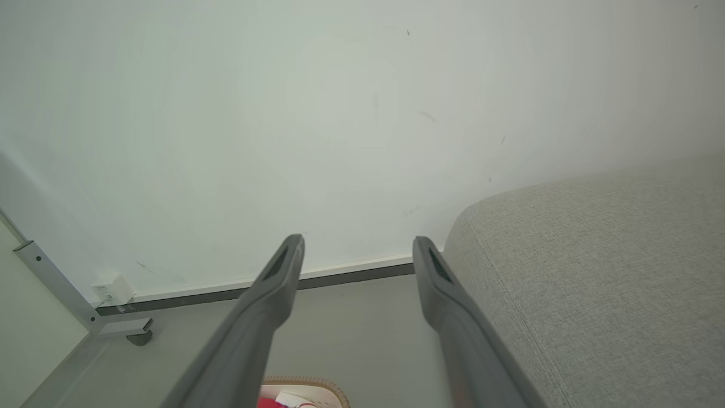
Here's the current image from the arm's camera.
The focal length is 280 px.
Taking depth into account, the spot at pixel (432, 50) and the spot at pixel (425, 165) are 23 cm apart.
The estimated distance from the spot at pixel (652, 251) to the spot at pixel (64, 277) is 120 cm.
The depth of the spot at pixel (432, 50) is 54 cm.
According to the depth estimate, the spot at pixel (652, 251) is 25 cm from the camera.
